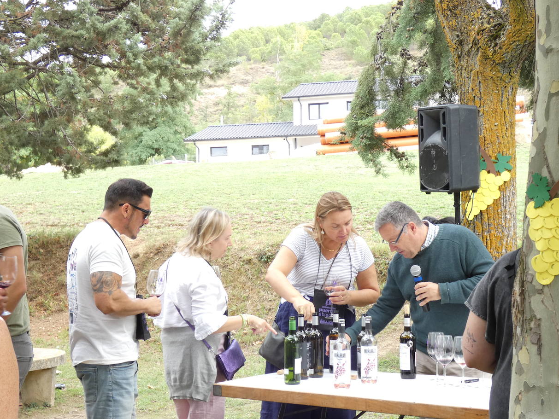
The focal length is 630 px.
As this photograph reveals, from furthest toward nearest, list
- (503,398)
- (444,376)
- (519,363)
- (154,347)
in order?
(154,347) → (444,376) → (503,398) → (519,363)

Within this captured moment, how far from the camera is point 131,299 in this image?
3.26 m

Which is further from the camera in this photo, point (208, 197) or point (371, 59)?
point (208, 197)

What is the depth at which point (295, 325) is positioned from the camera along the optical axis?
3251 mm

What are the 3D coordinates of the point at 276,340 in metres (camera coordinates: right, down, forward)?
(-0.02, 0.73, 3.50)

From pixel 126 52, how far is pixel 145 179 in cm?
1230

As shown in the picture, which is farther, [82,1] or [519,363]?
[82,1]

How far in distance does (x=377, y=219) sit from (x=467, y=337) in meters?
1.59

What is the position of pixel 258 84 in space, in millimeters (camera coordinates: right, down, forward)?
(-2113, -12484, 62344)

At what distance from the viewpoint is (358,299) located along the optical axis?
3.78 m

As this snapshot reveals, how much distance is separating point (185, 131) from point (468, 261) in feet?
126

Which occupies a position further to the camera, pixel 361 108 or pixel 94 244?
pixel 361 108

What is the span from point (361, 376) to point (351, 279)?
818mm

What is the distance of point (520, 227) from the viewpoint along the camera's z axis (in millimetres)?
8960

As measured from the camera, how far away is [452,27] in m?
5.50

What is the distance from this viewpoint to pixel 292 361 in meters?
3.23

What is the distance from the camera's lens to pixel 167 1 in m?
9.32

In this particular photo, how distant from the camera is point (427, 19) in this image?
23.0ft

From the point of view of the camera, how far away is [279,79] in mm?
76908

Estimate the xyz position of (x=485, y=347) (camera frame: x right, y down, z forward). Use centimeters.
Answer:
(72, 48, 219)

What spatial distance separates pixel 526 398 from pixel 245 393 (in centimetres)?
171

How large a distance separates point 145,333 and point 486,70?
3.58 metres

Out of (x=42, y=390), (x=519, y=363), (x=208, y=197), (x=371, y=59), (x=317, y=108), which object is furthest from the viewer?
(x=317, y=108)
